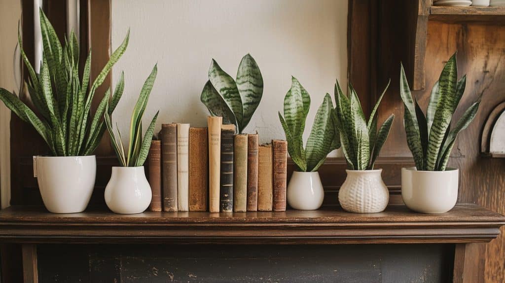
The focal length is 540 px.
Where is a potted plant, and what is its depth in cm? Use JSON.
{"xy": [433, 142], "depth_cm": 126.1}
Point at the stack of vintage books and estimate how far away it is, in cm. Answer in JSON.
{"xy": [216, 170], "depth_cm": 128.5}
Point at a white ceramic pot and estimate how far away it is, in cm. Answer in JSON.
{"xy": [65, 181], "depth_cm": 125.4}
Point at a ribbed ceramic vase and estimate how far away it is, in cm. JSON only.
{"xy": [363, 192], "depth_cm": 128.1}
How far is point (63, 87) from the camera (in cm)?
128.9
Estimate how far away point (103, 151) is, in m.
1.416
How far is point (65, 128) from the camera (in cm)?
128.5
